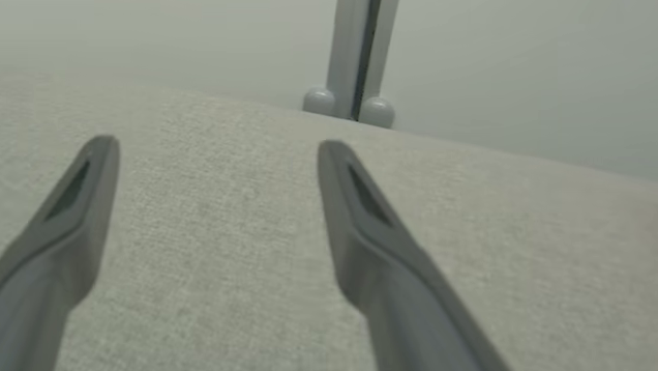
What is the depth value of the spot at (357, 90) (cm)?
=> 64.4 cm
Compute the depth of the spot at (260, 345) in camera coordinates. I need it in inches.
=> 7.2 in
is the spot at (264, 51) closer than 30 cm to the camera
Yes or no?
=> no
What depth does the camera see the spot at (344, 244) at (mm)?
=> 90 mm
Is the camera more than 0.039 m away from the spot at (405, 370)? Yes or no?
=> yes
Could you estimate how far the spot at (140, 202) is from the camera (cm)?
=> 23.3 cm
